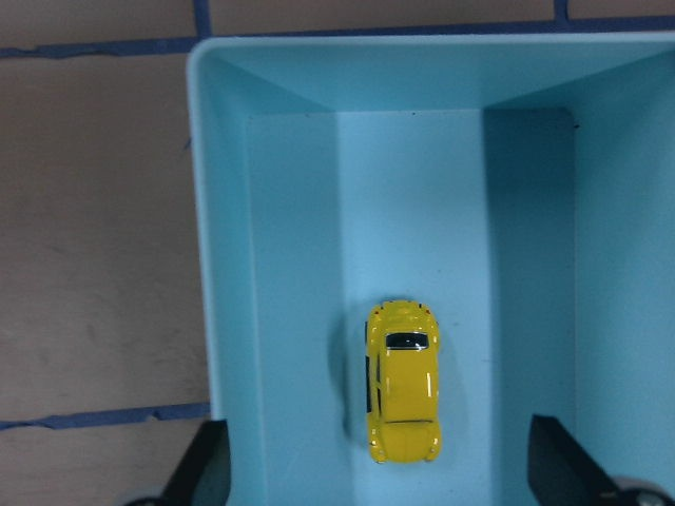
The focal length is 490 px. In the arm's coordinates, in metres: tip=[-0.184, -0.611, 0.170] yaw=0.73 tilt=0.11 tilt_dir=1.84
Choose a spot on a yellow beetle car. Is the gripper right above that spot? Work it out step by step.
Yellow beetle car: pixel (402, 327)
Where the gripper would land: (346, 342)
Gap right in the picture ≈ 0.031 m
Gap up in the picture ≈ 0.015 m
Picture right, in the arm's axes = (cos(yaw), sin(yaw)) = (cos(0.73), sin(0.73)) = (0.745, 0.667)
Picture up, in the arm's axes = (-sin(yaw), cos(yaw)) = (-0.667, 0.745)
Move = gap right × picture right + gap up × picture up = 0.031 × (0.745, 0.667) + 0.015 × (-0.667, 0.745) = (0.013, 0.032) m
Target = tip + move = (-0.184, -0.611) + (0.013, 0.032) = (-0.171, -0.579) m
Distance to move = √(0.013² + 0.032²) = 0.035 m
Lined up (within 0.02 m)? 0.035 ≥ 0.02, so no
